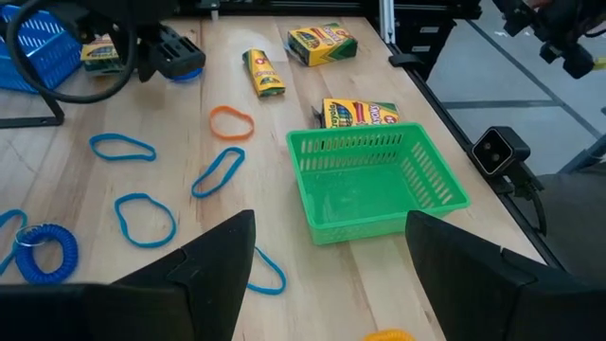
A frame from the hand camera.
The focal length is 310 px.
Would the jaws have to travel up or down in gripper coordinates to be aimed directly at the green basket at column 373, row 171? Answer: down
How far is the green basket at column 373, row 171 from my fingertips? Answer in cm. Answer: 26.2
